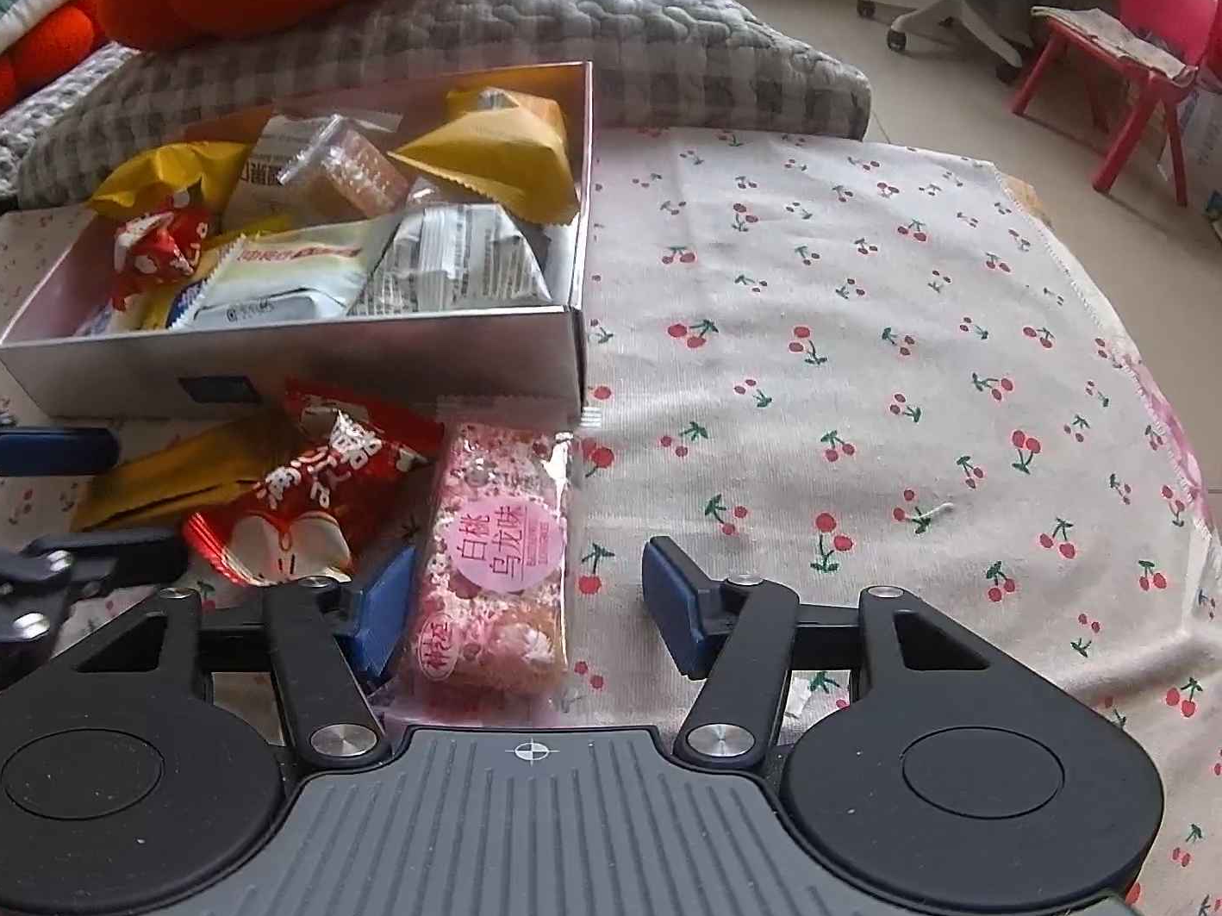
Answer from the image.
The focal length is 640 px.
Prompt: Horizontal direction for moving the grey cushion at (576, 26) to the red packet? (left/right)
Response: left

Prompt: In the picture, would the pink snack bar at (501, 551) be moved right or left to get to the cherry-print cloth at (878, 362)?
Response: right

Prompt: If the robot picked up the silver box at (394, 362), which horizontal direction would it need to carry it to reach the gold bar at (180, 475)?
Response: left

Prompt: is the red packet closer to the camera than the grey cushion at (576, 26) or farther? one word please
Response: closer

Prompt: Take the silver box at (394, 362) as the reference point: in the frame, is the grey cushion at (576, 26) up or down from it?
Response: up

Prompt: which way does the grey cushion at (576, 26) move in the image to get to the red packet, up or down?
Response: down

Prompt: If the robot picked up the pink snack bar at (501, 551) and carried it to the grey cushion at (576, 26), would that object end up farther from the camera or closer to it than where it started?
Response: farther

